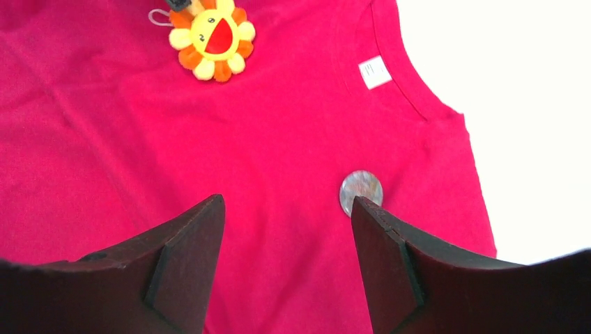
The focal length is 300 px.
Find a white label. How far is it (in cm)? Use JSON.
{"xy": [376, 76], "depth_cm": 29.3}
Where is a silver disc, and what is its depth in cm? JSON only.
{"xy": [362, 184], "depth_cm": 27.9}
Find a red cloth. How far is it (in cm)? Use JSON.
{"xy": [129, 138], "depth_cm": 24.2}
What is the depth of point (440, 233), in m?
0.294
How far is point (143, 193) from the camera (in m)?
0.240
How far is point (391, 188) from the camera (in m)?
0.286
